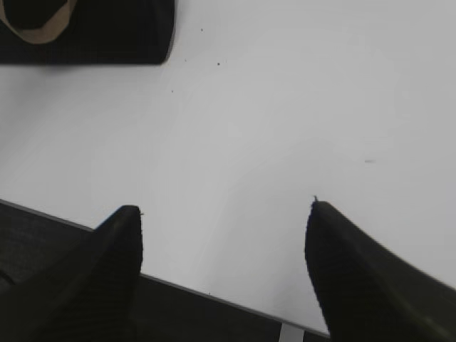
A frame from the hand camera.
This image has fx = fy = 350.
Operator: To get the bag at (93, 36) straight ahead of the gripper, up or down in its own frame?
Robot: up
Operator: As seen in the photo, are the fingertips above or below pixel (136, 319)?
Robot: above
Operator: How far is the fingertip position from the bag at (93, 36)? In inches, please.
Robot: 13.6 inches
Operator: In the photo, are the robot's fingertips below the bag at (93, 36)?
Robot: yes
